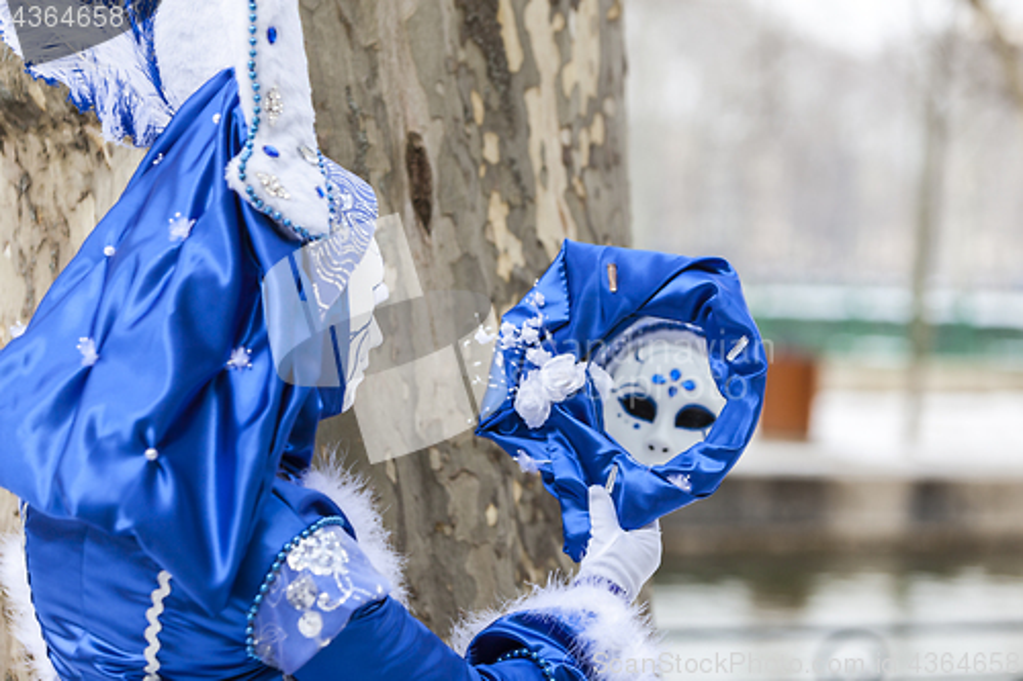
Q1. What distance separates the white glove from the camera? Report lengths in m. Use a full sentence.
A1. The white glove has a depth from the camera of 1.63 m.

Q2. How far does the camera sit from pixel (299, 211)? Report lengths in m. Use a full sentence.
A2. The distance from the camera to pixel (299, 211) is 1.35 m.

Q3. Compare the depth of pixel (258, 291) and the white fur trim at (363, 522). Which is farther? Use a full sentence.
A3. Between pixel (258, 291) and the white fur trim at (363, 522), the object deeper in the scene is the white fur trim at (363, 522).

Q4. How far off is the pearl beading at (277, 571) from whoever took this picture? Report lengths in m. Use a full sentence.
A4. In camera coordinates, the pearl beading at (277, 571) has a depth of 1.34 m.

Q5. What distance separates the white fur trim at (363, 522) from the white glove at (618, 547)? Report lengths in m. Use a full sentence.
A5. The direct distance between the white fur trim at (363, 522) and the white glove at (618, 547) works out to 0.31 m.

Q6. hey which is further back, pixel (563, 340) or pixel (113, 268)
Use a full sentence.
A6. Of pixel (563, 340) and pixel (113, 268), the one farther from the camera is pixel (563, 340).

